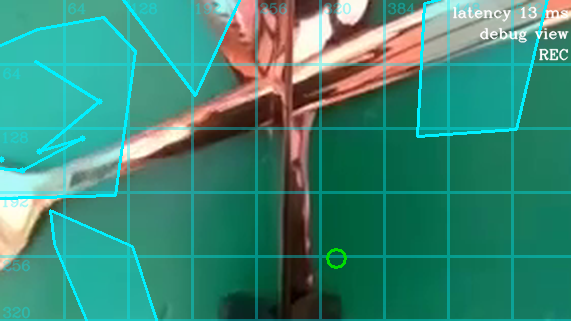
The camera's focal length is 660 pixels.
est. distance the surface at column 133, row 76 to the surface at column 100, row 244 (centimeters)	2.7
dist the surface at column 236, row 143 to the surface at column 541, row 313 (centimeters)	5.4
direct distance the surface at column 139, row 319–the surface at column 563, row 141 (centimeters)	7.0
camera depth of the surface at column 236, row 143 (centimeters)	10.0
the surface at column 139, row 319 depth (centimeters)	10.4
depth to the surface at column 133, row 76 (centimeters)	10.0
